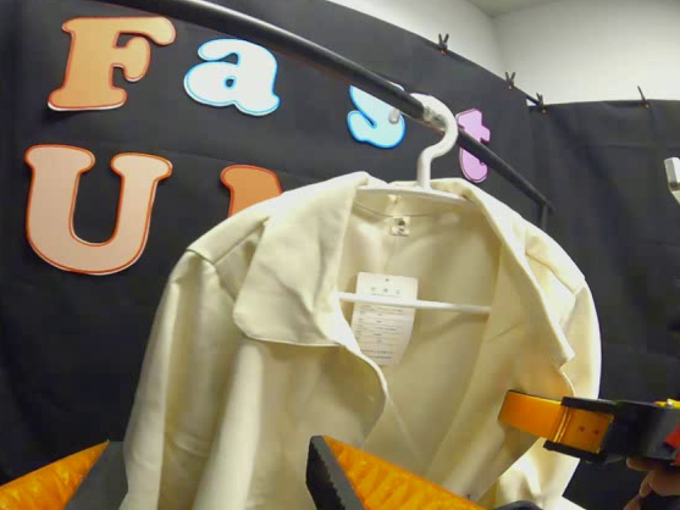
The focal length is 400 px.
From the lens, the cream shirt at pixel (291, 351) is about 28.2cm away.
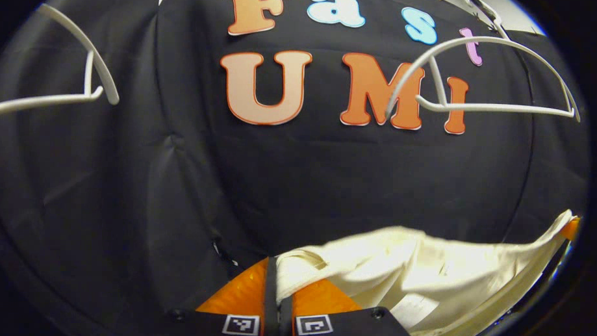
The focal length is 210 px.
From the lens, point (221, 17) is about 57.2cm away.
